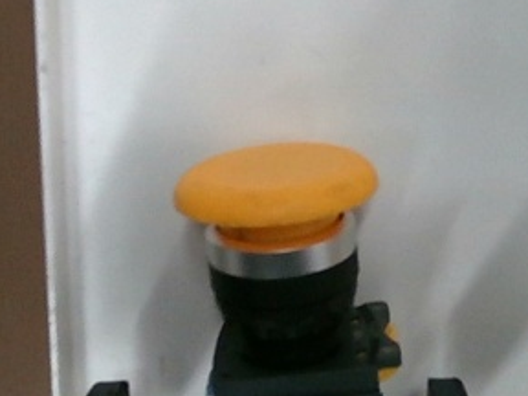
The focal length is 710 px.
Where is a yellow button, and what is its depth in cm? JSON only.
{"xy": [270, 193], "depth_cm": 17.6}
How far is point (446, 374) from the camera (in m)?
0.22
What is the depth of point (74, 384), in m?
0.21
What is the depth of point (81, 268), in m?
0.21
